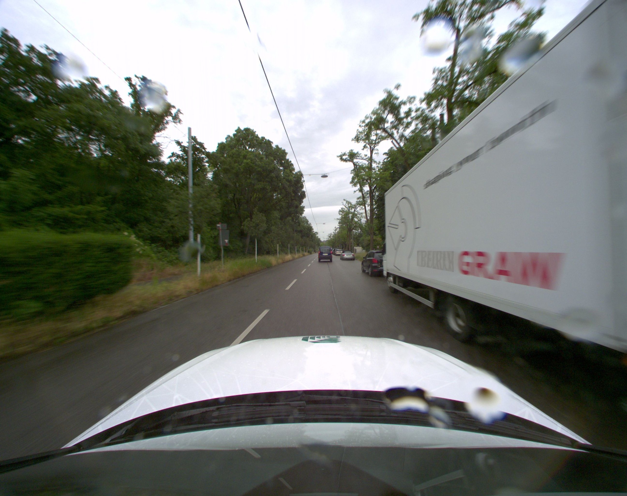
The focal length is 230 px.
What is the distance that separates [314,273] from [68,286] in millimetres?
10808

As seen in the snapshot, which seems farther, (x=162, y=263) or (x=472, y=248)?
(x=162, y=263)

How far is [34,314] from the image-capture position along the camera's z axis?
4.08 m

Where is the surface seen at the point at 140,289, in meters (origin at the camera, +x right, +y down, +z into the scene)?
(-5.80, 1.37, 7.67)

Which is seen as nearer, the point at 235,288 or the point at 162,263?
the point at 235,288

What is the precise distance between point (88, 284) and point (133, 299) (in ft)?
4.70

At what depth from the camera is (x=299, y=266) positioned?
2017 centimetres

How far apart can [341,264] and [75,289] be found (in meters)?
18.9

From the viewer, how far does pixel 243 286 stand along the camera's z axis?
10105 millimetres

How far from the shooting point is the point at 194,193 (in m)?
9.70

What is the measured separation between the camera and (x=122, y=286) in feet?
19.2

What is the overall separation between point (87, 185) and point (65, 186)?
889 millimetres

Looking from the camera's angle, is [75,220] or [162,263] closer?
[75,220]

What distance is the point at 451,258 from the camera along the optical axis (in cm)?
374

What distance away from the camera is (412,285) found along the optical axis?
24.1 ft

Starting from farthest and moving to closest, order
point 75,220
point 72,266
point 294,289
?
point 75,220 → point 294,289 → point 72,266

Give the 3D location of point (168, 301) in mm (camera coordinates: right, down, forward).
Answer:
(-4724, 1711, 7410)

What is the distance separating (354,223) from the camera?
57764 mm

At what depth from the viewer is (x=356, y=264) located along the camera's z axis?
2156 cm

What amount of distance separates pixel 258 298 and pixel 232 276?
18.7ft

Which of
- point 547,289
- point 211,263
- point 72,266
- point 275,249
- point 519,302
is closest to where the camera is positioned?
point 547,289

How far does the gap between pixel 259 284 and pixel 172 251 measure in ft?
40.1

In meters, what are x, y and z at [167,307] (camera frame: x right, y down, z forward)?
(-4.68, 1.86, 7.30)
